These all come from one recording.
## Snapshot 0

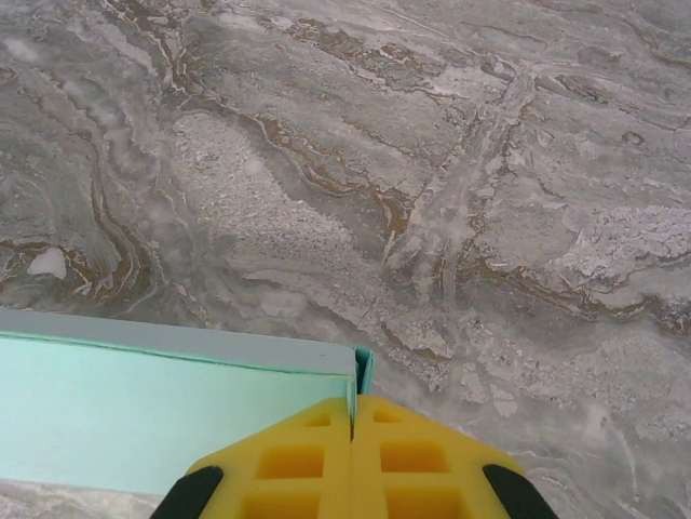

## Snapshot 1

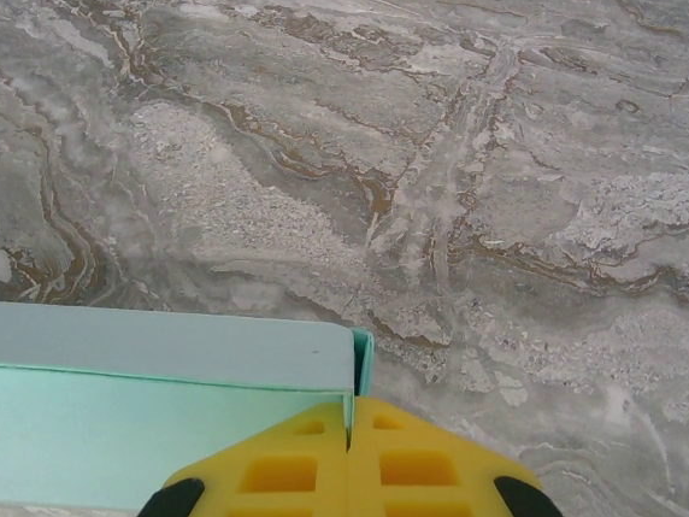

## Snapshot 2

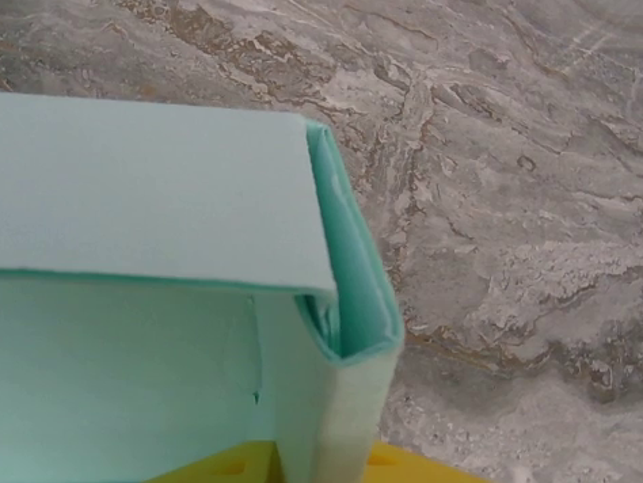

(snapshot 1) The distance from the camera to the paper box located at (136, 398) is 0.094 metres.
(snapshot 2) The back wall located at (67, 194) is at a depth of 0.063 metres.
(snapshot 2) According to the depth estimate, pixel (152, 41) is 0.280 metres from the camera.
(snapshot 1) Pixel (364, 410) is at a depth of 0.087 metres.
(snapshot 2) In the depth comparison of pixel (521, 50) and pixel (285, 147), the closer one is pixel (285, 147).
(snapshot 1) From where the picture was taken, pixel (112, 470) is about 0.101 metres away.
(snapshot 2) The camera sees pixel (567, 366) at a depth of 0.304 metres.
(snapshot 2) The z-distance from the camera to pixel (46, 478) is 0.132 metres.
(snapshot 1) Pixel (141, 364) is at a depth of 0.091 metres.
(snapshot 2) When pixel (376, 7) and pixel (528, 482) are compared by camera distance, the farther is pixel (376, 7).
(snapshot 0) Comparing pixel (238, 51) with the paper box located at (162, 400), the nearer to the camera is the paper box located at (162, 400).
